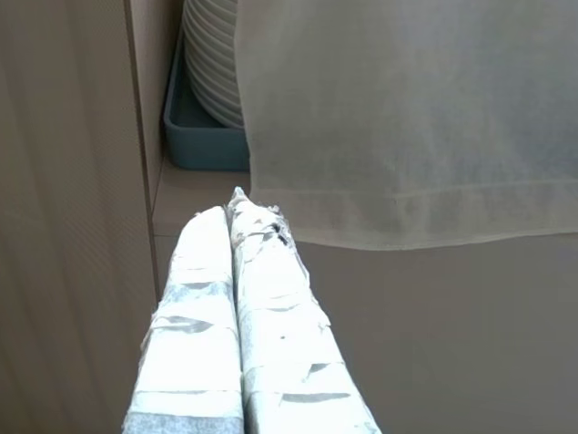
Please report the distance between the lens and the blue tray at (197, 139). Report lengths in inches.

Approximately 18.2 in.

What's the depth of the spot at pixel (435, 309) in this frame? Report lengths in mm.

Approximately 520 mm.

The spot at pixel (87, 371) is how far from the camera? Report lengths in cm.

Approximately 55.5 cm.

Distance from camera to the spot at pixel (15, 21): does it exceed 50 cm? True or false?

False.

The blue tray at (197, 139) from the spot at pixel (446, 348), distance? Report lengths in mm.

Approximately 300 mm.

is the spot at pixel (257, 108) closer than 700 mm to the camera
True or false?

True.

